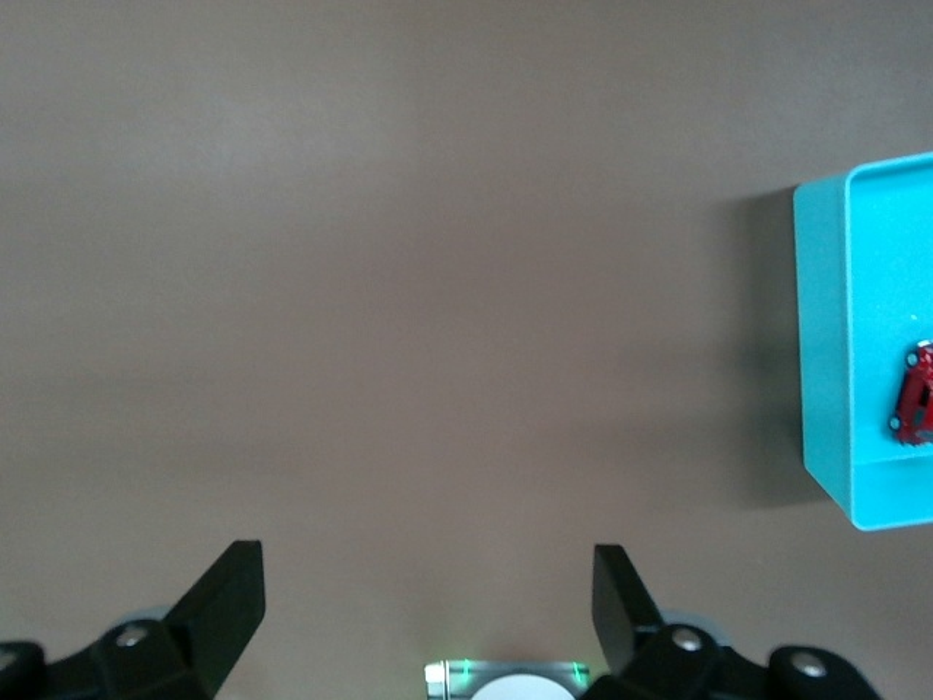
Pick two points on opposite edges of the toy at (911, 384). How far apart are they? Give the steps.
True size ≈ 9.5 cm
Edges: (911, 352), (911, 444)
Apparent size = 444 - 352 = 92 px
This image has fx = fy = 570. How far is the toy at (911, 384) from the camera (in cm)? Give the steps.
Distance from the camera = focal length · true size / apparent size = 570 · 9.5 / 92 = 58.9 cm
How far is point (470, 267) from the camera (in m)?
0.567
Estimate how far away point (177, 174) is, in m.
0.556
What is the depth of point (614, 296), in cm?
56.7
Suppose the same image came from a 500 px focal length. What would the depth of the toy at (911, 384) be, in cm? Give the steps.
Distance from the camera = focal length · true size / apparent size = 500 · 9.5 / 92 = 51.6 cm
